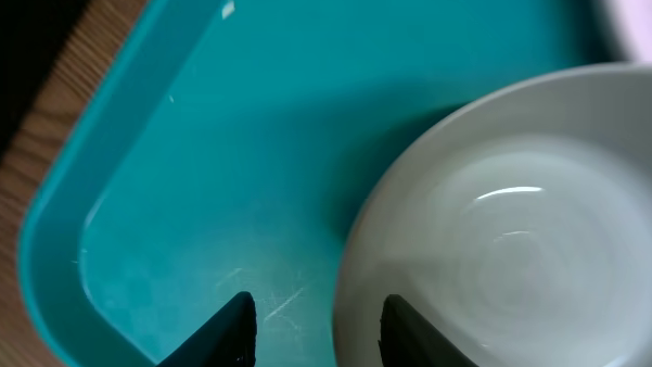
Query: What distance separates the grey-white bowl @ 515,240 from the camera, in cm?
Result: That's 12.2 cm.
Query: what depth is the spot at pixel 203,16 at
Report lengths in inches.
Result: 5.3 in.
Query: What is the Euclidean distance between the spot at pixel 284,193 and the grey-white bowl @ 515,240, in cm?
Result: Just about 8.5 cm.
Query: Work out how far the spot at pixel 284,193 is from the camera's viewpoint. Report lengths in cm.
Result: 13.9 cm, roughly.
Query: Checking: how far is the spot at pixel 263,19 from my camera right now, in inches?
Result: I'd say 5.3 in.
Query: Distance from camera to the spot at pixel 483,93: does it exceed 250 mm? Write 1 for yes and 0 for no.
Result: 0
